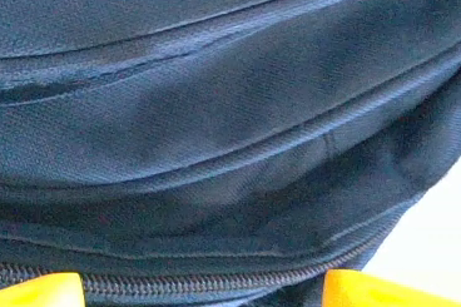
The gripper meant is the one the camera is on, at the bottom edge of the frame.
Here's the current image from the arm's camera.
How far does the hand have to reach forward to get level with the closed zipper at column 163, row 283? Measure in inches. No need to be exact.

1

